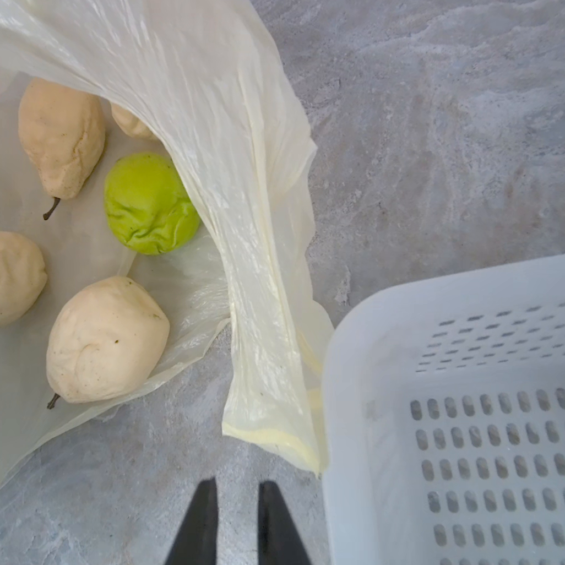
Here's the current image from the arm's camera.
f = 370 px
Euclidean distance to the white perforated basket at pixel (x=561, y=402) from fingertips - 0.222m
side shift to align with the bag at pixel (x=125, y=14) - Left by 0.049m
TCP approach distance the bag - 0.116m
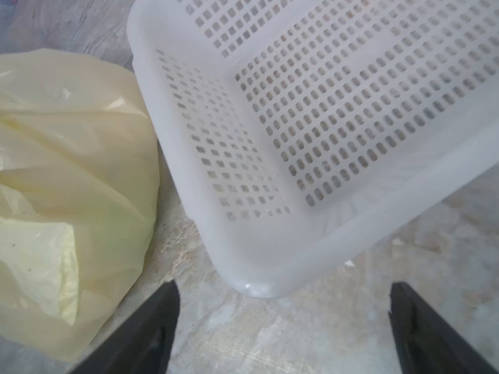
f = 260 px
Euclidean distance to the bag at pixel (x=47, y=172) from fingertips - 0.214m
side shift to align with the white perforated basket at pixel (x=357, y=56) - Right by 0.069m
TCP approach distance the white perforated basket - 0.219m
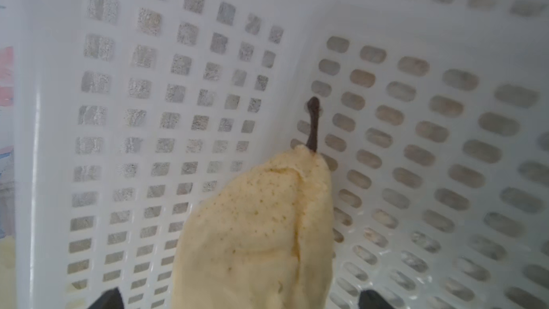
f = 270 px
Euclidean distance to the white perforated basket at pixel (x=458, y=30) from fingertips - 0.124m
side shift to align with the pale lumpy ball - Right by 0.003m
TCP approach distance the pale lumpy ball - 0.009m
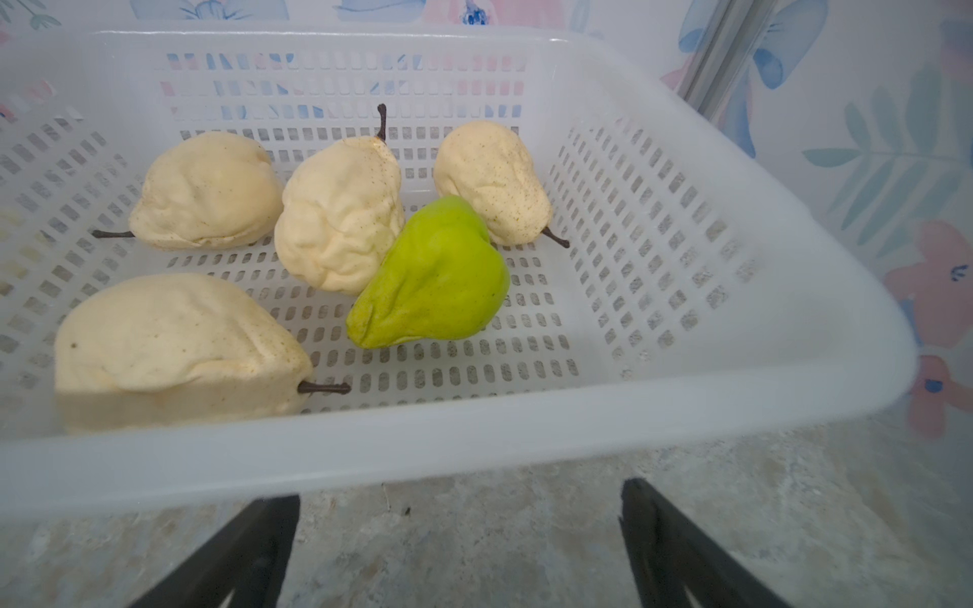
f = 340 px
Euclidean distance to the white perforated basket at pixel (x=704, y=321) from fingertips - 0.121m
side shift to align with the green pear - Left by 0.017m
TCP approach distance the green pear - 0.090m
